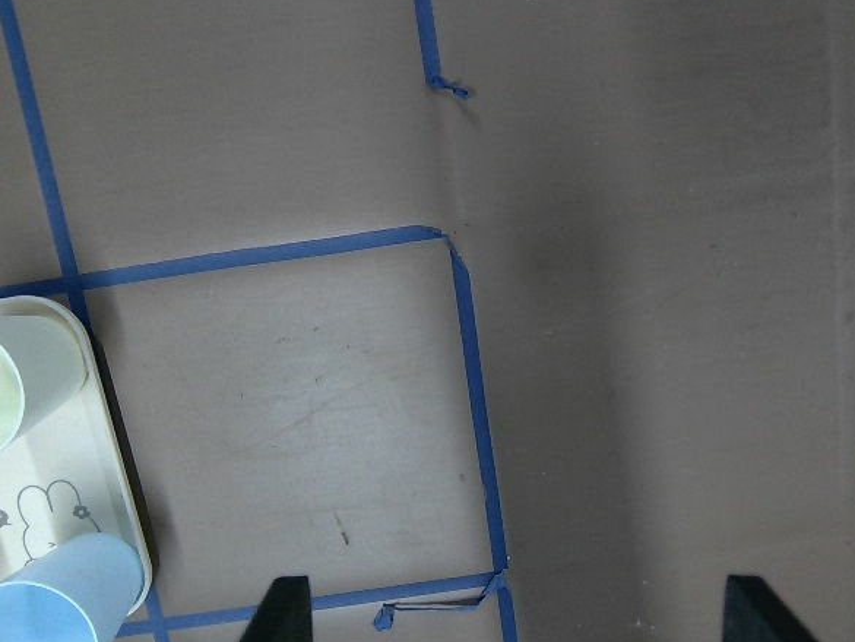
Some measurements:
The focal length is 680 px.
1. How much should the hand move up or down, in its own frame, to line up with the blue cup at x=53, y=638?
6.1 inches down
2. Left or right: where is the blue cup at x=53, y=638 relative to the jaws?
left
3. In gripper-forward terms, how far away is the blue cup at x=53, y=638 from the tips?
9.7 inches
